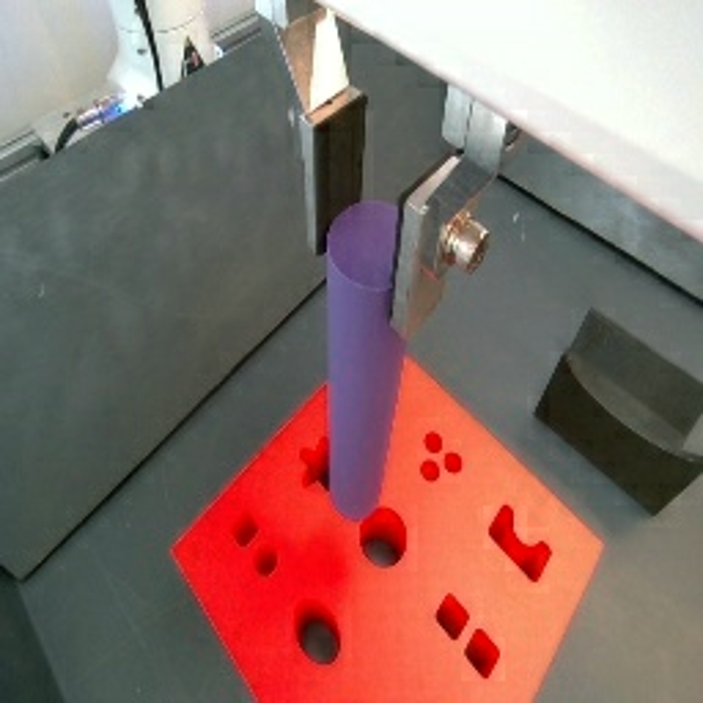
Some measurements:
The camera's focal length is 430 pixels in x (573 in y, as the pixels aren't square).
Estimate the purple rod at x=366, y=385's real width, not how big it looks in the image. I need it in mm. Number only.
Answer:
30
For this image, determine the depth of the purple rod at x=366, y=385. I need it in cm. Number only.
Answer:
18
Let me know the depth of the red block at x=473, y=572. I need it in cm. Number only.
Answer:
31
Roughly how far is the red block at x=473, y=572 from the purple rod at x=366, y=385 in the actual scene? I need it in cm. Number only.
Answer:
19
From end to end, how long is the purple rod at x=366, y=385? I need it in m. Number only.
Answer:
0.16
